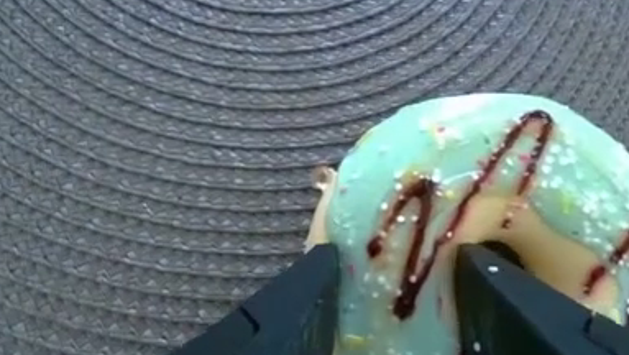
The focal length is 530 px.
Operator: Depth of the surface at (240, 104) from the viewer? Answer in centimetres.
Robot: 14.2 centimetres
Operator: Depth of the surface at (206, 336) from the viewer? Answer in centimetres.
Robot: 6.9 centimetres
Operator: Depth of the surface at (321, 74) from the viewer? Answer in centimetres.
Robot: 14.9 centimetres
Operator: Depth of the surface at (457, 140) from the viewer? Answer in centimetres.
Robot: 11.5 centimetres
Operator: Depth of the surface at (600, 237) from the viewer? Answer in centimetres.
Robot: 11.3 centimetres
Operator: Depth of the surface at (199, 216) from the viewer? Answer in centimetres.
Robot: 13.4 centimetres
